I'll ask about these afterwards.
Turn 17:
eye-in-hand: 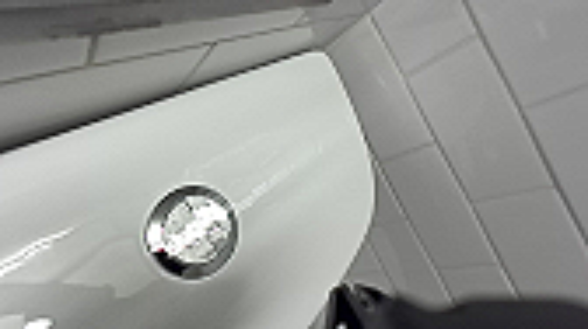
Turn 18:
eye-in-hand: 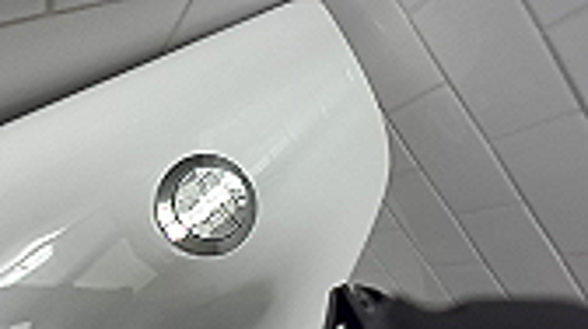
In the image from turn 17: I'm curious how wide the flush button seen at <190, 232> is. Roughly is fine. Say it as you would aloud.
Two inches.

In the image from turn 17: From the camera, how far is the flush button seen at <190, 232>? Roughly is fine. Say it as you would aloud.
Eight inches.

